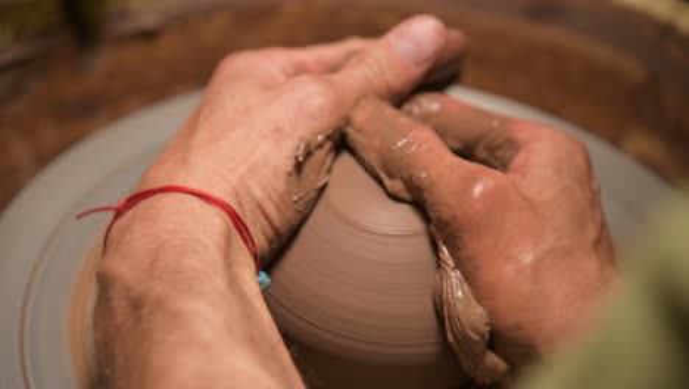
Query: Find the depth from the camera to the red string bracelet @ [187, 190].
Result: Roughly 45.6 cm from the viewpoint.
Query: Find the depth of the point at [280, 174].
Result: Roughly 47.2 cm from the viewpoint.
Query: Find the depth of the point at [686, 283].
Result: Roughly 24.7 cm from the viewpoint.
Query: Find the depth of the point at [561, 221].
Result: Roughly 45.7 cm from the viewpoint.
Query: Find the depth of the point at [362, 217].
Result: Roughly 46.8 cm from the viewpoint.
